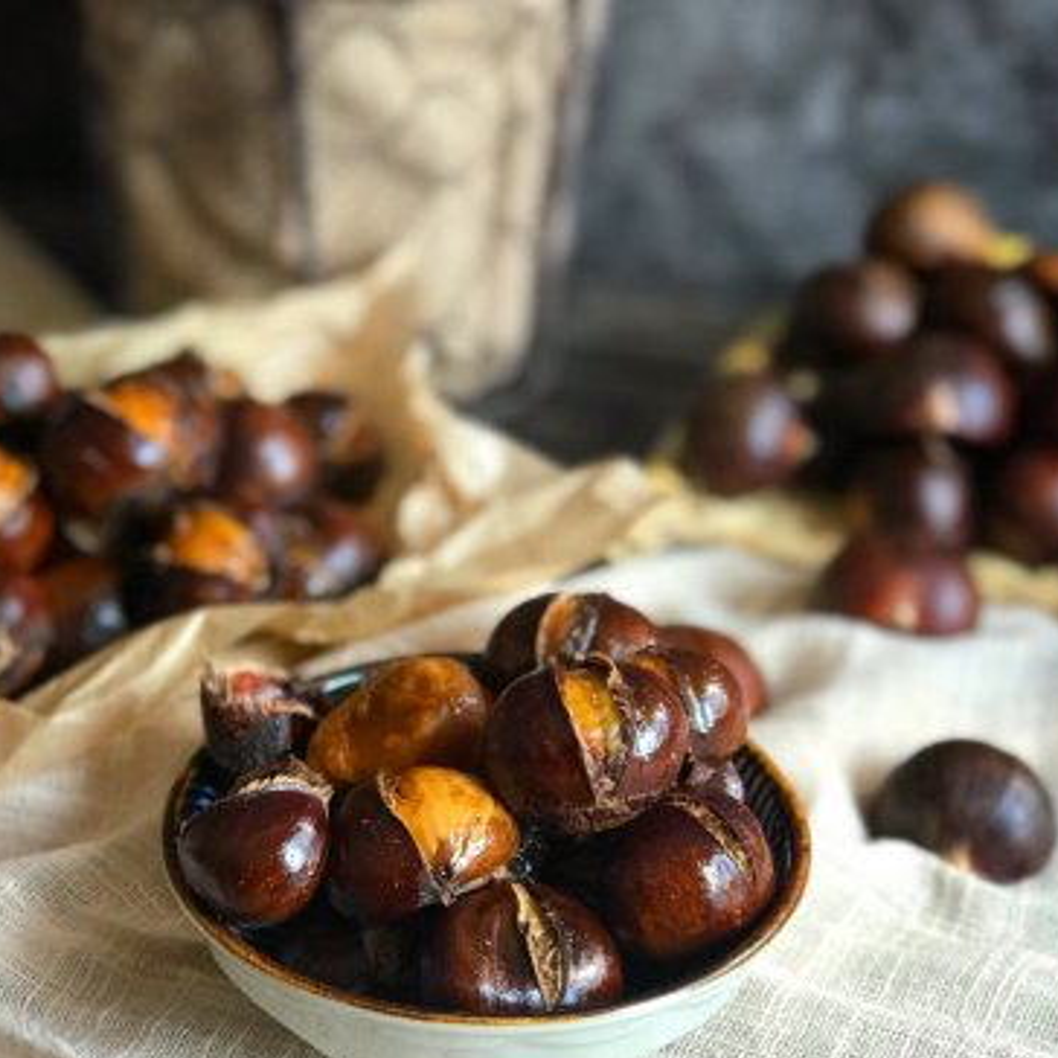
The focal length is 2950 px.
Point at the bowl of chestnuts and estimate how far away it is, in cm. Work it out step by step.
Position in the image: (489, 844)
Endpoints: (170, 879), (803, 815)
Apparent size = sqrt((803 - 170)^2 + (879 - 815)^2) = 636 px
Actual size: about 10.3 cm
Depth = focal length * actual size / apparent size = 2950 * 10.3 / 636 = 47.8 cm
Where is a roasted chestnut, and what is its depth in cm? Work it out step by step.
Position in the image: (518, 954)
Endpoints: (420, 954), (617, 954)
Apparent size = 617 - 420 = 197 px
Actual size: about 3.1 cm
Depth = focal length * actual size / apparent size = 2950 * 3.1 / 197 = 46.4 cm
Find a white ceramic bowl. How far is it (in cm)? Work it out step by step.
Position in the image: (504, 1036)
Endpoints: (254, 1001), (783, 925)
Apparent size = sqrt((783 - 254)^2 + (1001 - 925)^2) = 534 px
Actual size: about 8.5 cm
Depth = focal length * actual size / apparent size = 2950 * 8.5 / 534 = 47.0 cm
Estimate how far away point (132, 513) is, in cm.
60.0
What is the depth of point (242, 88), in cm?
75.1
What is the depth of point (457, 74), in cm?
74.9
